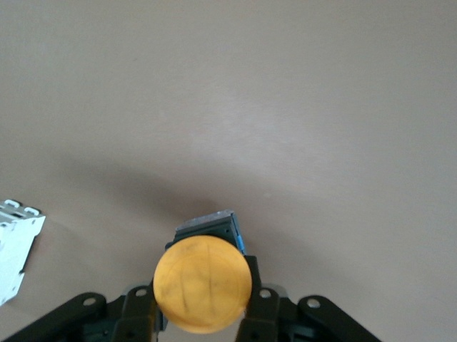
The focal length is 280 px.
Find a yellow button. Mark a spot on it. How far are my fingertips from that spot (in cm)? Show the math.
Where the fingertips would meet: pixel (212, 272), depth: about 16.4 cm
Yellow button: pixel (202, 274), depth: about 11.3 cm
Ahead = object depth - fingertip depth = 11.3 - 16.4 = -5.1 cm
Right of the fingertips: about -0.1 cm
Down from the fingertips: about -1.7 cm
Total distance = sqrt(ahead^2 + right^2 + down^2) = sqrt((-5.1)^2 + (-0.1)^2 + (-1.7)^2) = 5.4 cm
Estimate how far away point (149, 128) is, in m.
0.225
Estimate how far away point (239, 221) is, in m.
0.229
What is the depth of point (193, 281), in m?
0.113
